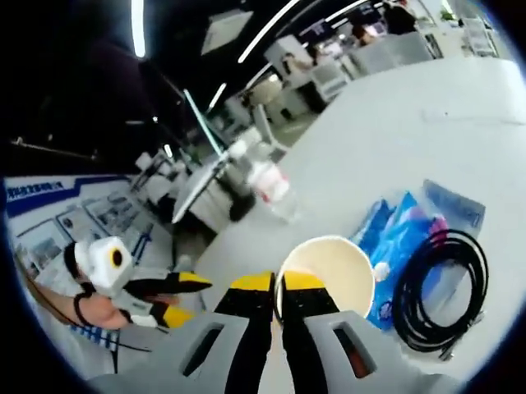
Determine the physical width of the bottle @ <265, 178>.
Roughly 0.05 m.
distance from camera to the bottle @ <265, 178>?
It's roughly 0.27 m from the lens.
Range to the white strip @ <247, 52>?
Depth: 3.02 m.
